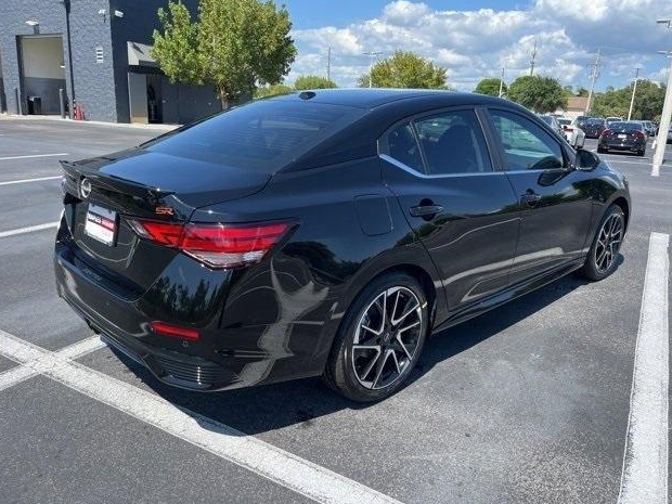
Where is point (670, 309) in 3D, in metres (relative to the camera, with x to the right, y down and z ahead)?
(2.73, 0.47, 4.67)

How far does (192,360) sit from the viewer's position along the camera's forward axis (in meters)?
2.45

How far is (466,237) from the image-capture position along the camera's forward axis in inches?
132

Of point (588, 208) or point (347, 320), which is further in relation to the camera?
point (588, 208)

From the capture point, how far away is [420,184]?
311cm

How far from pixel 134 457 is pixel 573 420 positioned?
2199 mm

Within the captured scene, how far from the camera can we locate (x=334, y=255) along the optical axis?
2617 mm

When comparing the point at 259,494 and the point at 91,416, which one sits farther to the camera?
the point at 91,416

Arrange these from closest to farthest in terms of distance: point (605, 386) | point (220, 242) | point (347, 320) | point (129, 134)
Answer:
point (220, 242)
point (347, 320)
point (605, 386)
point (129, 134)

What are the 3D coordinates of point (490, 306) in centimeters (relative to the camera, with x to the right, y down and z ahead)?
(101, 35, 372)

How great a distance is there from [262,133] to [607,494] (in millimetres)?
2426

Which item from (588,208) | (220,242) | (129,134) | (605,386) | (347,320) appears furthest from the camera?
(129,134)

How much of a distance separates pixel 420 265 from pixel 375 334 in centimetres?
44

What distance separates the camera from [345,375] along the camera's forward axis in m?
2.90

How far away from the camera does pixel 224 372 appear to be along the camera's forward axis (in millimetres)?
2475

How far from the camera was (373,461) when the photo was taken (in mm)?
2620

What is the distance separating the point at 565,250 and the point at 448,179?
1.69 metres

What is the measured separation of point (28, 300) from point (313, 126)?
278cm

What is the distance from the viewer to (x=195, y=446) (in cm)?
268

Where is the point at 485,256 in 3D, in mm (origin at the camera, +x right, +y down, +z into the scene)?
(923, 27, 3535)

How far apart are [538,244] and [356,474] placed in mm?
2274

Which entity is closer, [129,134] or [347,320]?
[347,320]

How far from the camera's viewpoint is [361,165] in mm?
2882
